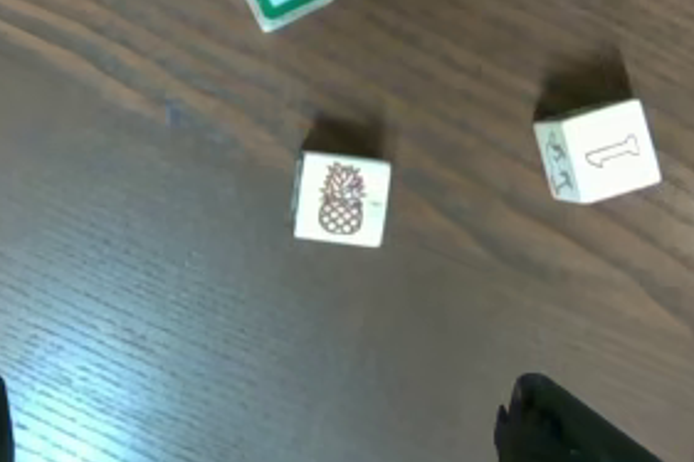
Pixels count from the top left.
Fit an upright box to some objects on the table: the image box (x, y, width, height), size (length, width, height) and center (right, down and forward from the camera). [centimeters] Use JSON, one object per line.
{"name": "white pineapple block", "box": [533, 99, 129, 106], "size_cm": [3.3, 3.2, 3.1], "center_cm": [8.8, -3.0, 30.4]}

